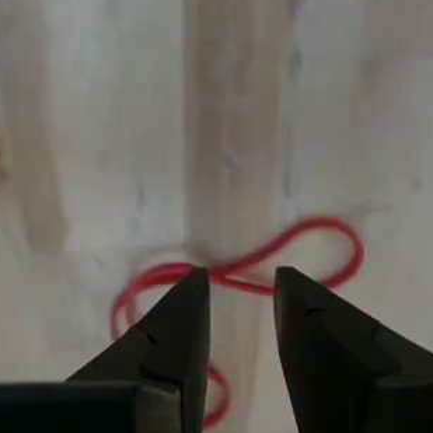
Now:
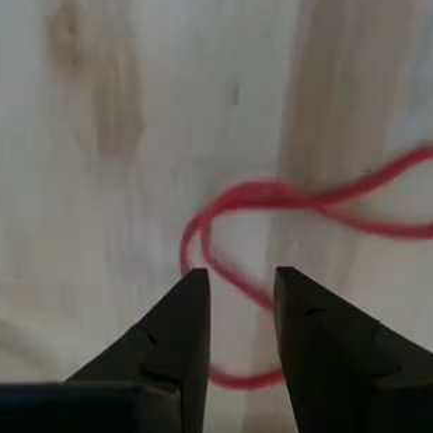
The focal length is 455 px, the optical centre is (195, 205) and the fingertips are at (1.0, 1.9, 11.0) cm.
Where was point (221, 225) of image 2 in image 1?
[143, 300]
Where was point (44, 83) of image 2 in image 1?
out of view
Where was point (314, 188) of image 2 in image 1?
[218, 262]
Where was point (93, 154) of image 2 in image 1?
[23, 251]
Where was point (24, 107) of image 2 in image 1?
out of view
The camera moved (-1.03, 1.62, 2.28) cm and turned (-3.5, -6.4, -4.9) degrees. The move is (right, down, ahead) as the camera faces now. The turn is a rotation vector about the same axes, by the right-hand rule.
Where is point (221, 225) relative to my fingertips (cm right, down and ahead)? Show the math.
Same point in image 1: (143, 300)
Lens distortion: small
With the camera's turn undone = (143, 300) rotated by (3.5, 6.4, 4.9) degrees = (188, 268)
Parallax in y = 268 - 225 = 43 px
Pixels from centre = 268 - 205 = 63 px
Depth = (focal length × move down - pixels from centre × move ahead) / parallax = (455 × 1.62 - 63 × 2.28) / 43 = (737.1 - 143.64) / 43 = 593.46 / 43 = 13.8 cm
Right of the camera = (x - centre x) × depth / focal length = (221 - 195) × 13.8 / 455 = 0.8 cm
Down from the camera = (y - centre y) × depth / focal length = (225 - 205) × 13.8 / 455 = 0.6 cm
Offset = (right, down, depth) - fingertips = (0.8, 0.6, 13.8) - (1.0, 1.9, 11.0) = (-0.2, -1.3, 2.8) cm
Is that point where the fingertips would close? no
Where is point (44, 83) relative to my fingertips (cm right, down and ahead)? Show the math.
Same point in image 1: out of view, so can't triangulate
Estimated depth ≈ 12.0 cm
Right of the camera = (x - centre x) × depth / focal length = (44 - 195) × 12.0 / 455 = -4.0 cm
Down from the camera = (y - centre y) × depth / focal length = (83 - 205) × 12.0 / 455 = -3.2 cm
Offset = (right, down, depth) - fingertips = (-4.0, -3.2, 12.0) - (1.0, 1.9, 11.0) = (-5.0, -5.1, 1.0) cm
Is that point where the fingertips would close? no
